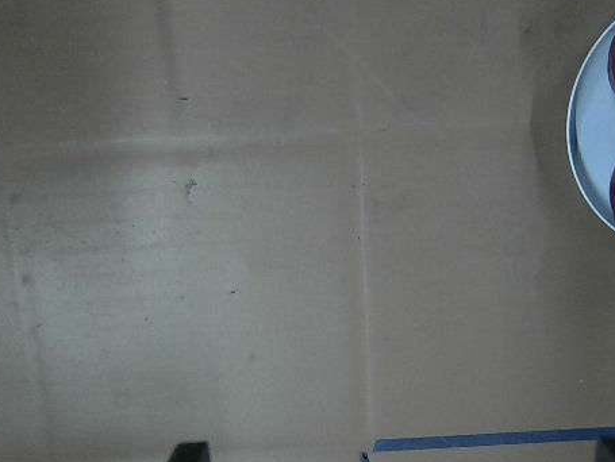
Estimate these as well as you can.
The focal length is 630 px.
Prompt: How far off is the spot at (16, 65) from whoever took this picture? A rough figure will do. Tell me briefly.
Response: Depth: 44 cm.

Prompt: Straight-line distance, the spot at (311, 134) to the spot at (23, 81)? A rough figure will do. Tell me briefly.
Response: Estimated: 20 cm.

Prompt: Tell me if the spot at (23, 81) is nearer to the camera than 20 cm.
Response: No

